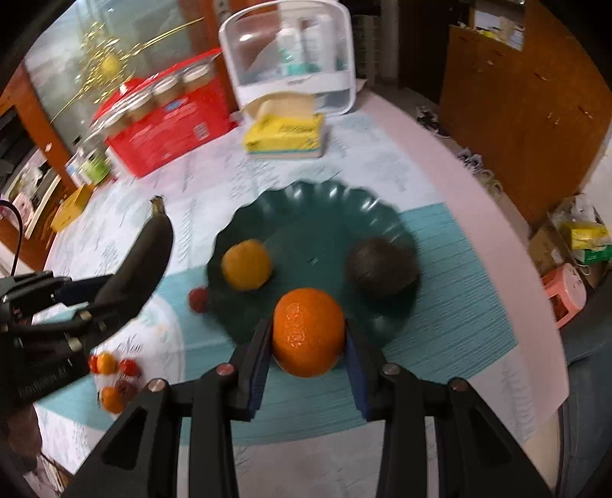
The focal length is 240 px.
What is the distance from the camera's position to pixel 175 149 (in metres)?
0.436

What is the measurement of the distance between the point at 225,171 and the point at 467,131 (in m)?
1.923

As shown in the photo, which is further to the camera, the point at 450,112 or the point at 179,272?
the point at 450,112

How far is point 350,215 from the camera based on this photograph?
28.9 centimetres

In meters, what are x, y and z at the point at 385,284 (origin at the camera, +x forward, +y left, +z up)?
(0.212, -0.074, -0.020)

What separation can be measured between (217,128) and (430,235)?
1.611 ft

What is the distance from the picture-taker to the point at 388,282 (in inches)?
8.29

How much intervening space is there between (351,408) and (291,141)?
379 mm

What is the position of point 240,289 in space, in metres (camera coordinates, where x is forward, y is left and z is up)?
(0.250, 0.074, -0.028)

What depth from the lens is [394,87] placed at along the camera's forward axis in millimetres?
2227

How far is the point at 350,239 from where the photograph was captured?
0.276 metres

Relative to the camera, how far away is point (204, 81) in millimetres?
336

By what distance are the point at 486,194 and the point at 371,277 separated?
0.959ft

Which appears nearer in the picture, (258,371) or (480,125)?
(258,371)

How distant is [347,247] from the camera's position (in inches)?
10.68

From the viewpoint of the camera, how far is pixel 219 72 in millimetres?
374

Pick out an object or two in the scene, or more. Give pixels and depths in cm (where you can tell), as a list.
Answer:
- clear plate (153, 325)
- dark avocado (381, 267): 21.6 cm
- smaller yellow-orange fruit (246, 265): 22.7 cm
- banana (144, 261): 12.6 cm
- yellow tissue pack (287, 134): 34.0 cm
- large orange (308, 331): 9.9 cm

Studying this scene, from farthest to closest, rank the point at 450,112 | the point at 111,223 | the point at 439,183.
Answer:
the point at 450,112, the point at 111,223, the point at 439,183
